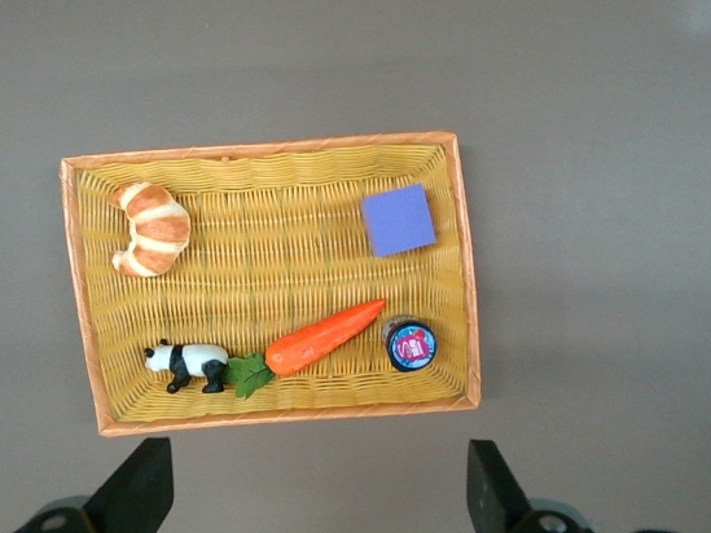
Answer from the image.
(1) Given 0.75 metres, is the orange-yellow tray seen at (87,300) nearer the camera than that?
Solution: Yes
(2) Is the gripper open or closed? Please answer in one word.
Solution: Open
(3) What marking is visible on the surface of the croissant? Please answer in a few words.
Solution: Alternating brown and cream stripes
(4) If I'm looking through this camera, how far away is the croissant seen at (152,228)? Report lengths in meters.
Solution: 0.507 metres
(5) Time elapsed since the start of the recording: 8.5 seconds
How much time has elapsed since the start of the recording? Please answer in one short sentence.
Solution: The elapsed time is 8.5 seconds.
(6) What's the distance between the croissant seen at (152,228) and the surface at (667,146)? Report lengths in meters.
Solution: 0.576 metres
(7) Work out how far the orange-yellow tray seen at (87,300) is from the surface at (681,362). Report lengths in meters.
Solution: 0.666 metres
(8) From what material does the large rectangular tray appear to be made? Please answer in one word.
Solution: Wicker
